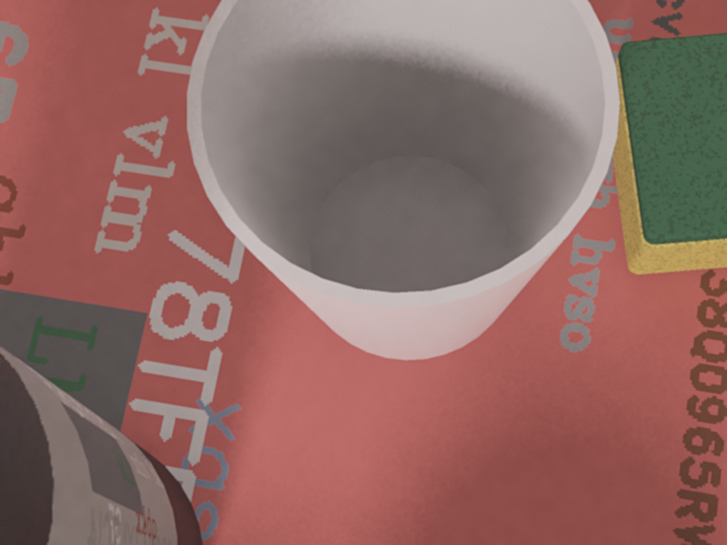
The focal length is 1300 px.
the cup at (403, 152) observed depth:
38.4 centimetres.
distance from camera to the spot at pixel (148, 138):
39.6 centimetres.
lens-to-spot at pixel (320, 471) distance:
36.6 centimetres.
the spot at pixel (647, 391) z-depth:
36.7 centimetres.
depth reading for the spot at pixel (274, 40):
30.7 centimetres.
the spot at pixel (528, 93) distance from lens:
32.2 centimetres.
